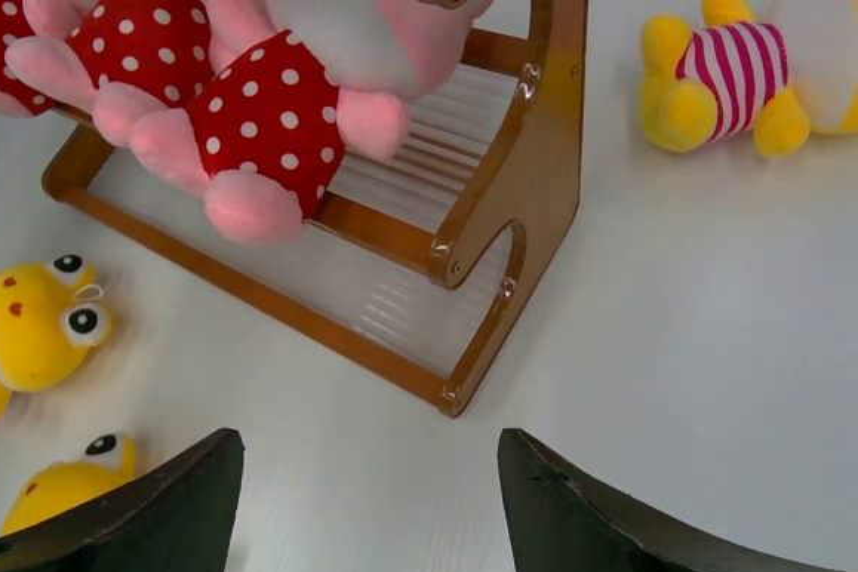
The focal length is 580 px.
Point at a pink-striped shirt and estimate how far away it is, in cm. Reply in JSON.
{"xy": [741, 62], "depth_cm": 37.4}
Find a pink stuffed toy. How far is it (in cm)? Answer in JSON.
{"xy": [326, 80], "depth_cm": 27.5}
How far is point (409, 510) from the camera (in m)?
0.409
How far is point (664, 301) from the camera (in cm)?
40.5
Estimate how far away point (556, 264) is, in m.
0.437
